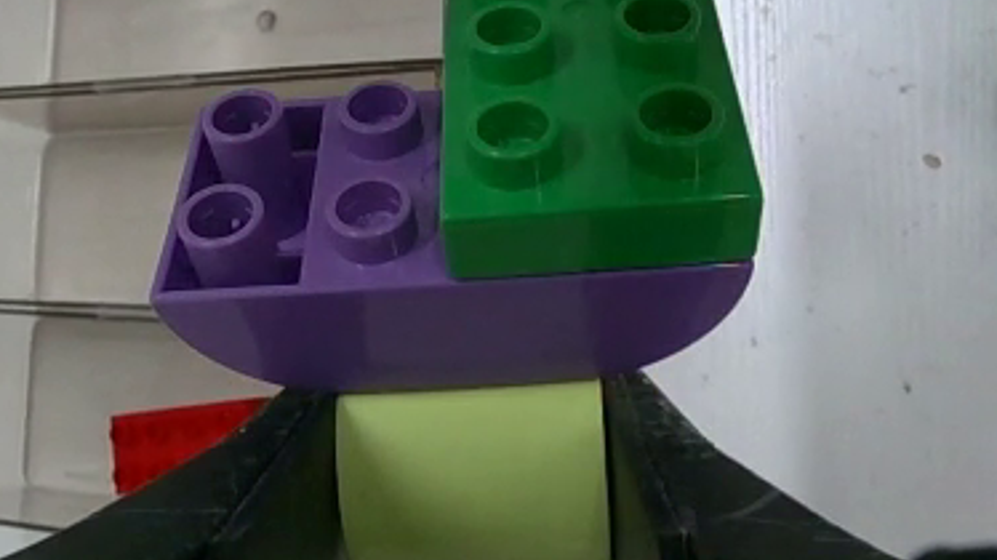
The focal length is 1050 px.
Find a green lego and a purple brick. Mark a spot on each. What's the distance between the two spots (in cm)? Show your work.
Green lego: at (595, 129), depth ≈ 10.7 cm
Purple brick: at (305, 276), depth ≈ 11.1 cm
Difference across the image ≈ 3.4 cm
Depth difference = 11.1 − 10.7 = 0.4 cm
Straight-line distance = √(difference across the image² + depth difference²) = √(3.4² + 0.4²) = 3.4 cm
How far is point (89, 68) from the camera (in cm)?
44.9
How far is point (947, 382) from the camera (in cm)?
31.7
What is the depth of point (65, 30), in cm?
45.6
